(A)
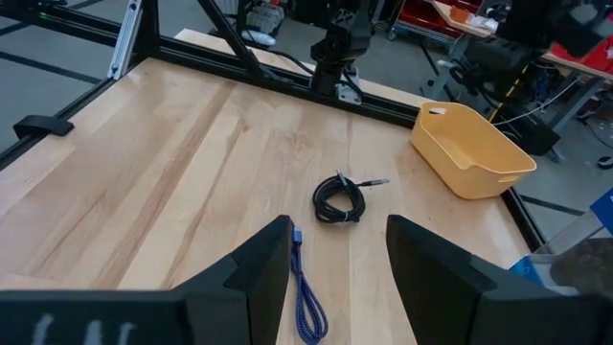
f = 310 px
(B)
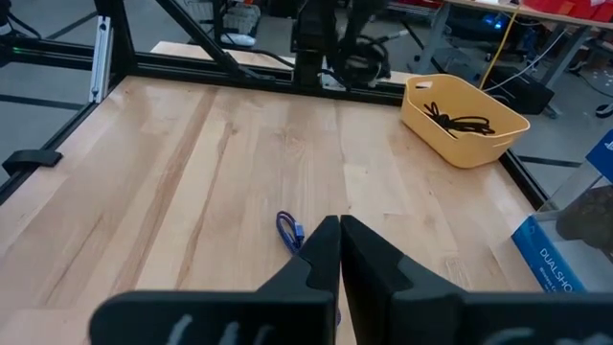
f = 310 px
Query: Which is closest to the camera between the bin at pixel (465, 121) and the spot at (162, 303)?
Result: The spot at (162, 303)
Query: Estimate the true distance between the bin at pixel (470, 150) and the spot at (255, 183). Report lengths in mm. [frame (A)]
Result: Around 446mm
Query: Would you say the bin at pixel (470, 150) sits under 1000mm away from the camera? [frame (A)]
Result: Yep
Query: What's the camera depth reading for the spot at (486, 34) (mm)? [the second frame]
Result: Around 2819mm
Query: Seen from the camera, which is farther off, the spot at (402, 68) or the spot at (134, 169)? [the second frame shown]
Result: The spot at (402, 68)
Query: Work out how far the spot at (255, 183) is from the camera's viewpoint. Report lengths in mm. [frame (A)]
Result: Around 424mm
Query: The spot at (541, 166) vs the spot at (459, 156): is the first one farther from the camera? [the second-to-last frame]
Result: Yep
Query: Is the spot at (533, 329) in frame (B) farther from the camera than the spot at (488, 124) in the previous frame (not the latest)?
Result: Nope
